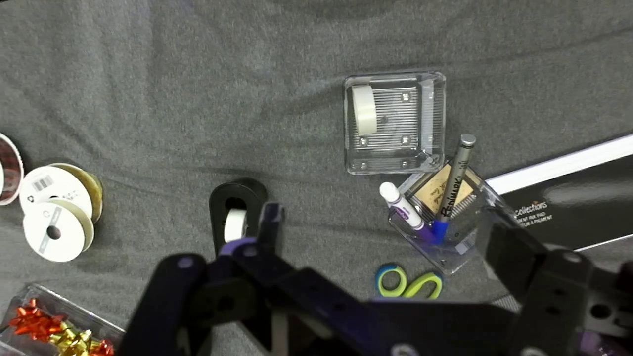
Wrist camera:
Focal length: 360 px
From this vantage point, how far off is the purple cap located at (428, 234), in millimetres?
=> The range from the camera to the purple cap located at (428, 234) is 428 millimetres.
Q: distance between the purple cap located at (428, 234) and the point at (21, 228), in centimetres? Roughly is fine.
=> The distance of the purple cap located at (428, 234) from the point at (21, 228) is about 56 centimetres.
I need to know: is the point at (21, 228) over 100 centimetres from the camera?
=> no
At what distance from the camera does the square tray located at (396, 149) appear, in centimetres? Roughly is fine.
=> Relative to the camera, the square tray located at (396, 149) sits at a depth of 45 centimetres.
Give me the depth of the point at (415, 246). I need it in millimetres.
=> The point at (415, 246) appears at a camera distance of 449 millimetres.
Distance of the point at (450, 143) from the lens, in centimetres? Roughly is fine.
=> The camera sees the point at (450, 143) at a depth of 45 centimetres.
